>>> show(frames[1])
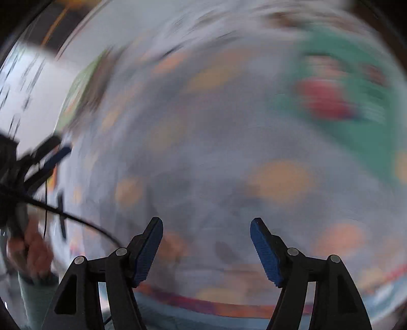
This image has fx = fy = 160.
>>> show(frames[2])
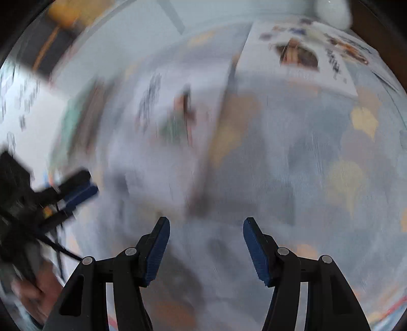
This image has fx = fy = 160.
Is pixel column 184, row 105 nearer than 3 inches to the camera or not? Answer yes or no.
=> no
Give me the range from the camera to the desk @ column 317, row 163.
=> around 4.4 inches
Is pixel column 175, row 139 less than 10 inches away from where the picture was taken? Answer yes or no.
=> yes
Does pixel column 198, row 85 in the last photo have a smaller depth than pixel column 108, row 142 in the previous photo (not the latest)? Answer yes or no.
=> yes
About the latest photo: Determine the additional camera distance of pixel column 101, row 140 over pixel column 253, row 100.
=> around 3.2 inches
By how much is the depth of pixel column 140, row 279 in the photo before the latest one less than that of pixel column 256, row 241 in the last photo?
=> 0.8 inches
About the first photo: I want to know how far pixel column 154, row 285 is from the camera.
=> around 6.5 inches
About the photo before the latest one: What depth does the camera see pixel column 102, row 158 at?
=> around 8.7 inches
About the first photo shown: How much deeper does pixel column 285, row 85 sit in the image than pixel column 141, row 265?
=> around 2.2 inches
